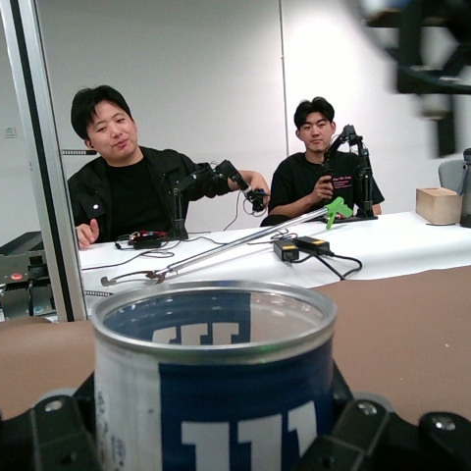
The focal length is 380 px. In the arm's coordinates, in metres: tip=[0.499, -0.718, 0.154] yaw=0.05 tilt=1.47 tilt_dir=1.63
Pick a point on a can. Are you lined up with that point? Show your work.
Can: pixel (214, 370)
Going straight down, the gripper lands at: (222, 383)
Error right in the picture ≈ 0.007 m (as if seen from straight overhead; perspective puts the point's pixel left of the landing spot)
Error up in the picture ≈ -0.069 m (as if seen from straight overhead; perspective puts the point's pixel above the landing spot)
Picture right, in the arm's axes = (cos(yaw), sin(yaw)) = (cos(0.05), sin(0.05)) = (0.999, 0.050)
Picture up, in the arm's axes = (-sin(yaw), cos(yaw)) = (-0.050, 0.999)
Move = error right × picture right + error up × picture up = 0.007 × (0.999, 0.050) + (-0.069) × (-0.050, 0.999) = (0.010, -0.069) m
Target = tip + move = (0.499, -0.718) + (0.010, -0.069) = (0.509, -0.787) m
Length of the move = √(0.010² + (-0.069)²) = 0.070 m
Lined up (within 0.02 m)? 0.070 ≥ 0.02, so no
